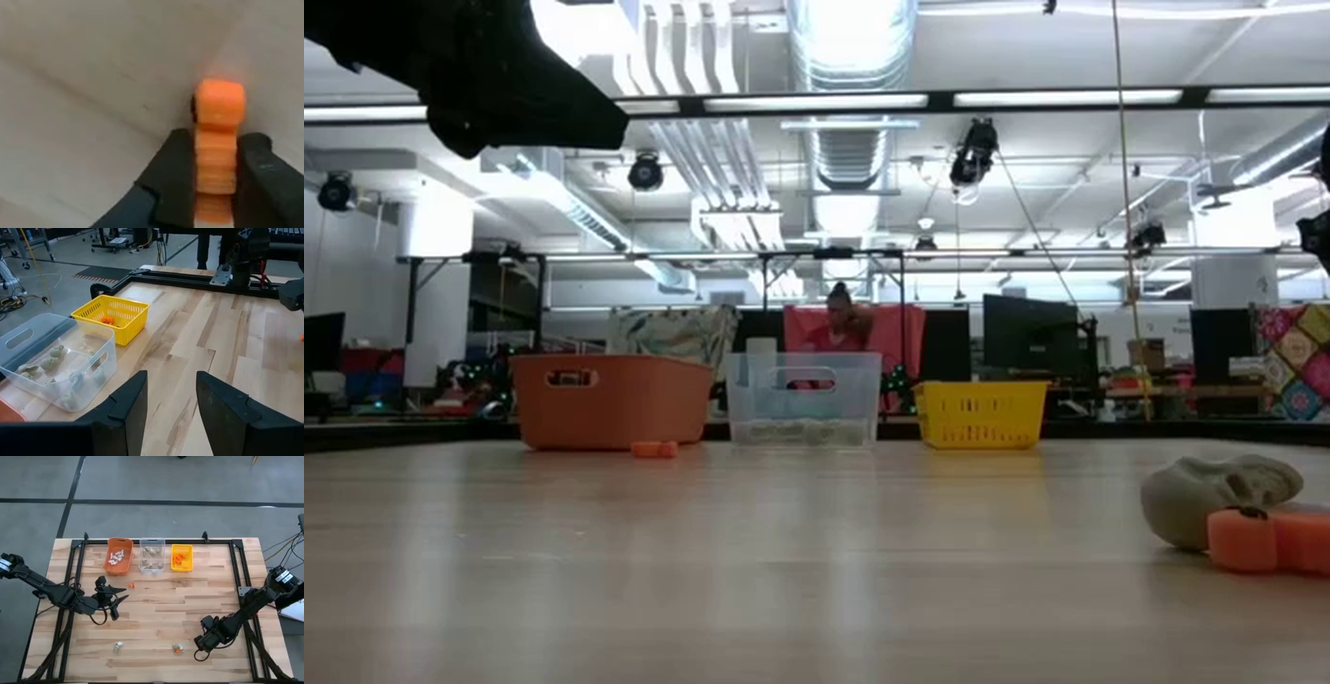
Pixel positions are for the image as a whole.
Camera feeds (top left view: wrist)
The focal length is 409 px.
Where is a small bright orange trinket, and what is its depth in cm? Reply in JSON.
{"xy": [218, 132], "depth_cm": 10.0}
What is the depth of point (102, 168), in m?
0.114
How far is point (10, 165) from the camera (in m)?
0.116
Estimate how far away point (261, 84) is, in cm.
10.1
